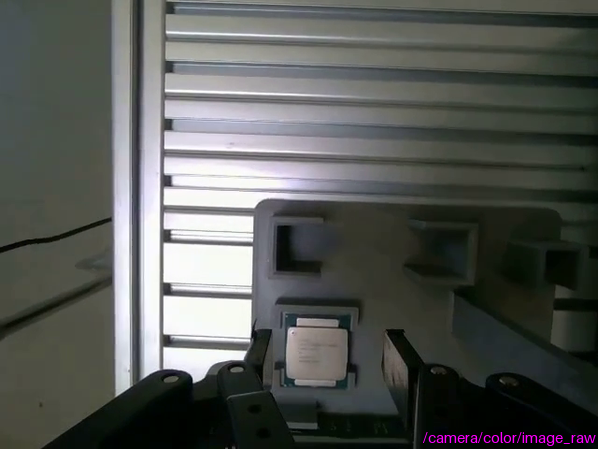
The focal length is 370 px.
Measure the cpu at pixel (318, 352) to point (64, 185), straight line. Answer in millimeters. 1108
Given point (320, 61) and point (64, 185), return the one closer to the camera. point (320, 61)
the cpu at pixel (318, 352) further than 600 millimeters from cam Nope.
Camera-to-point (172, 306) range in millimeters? 274
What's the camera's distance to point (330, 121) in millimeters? 260
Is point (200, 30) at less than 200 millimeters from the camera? Nope.
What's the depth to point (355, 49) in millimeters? 255
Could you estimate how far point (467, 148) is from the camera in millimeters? 260
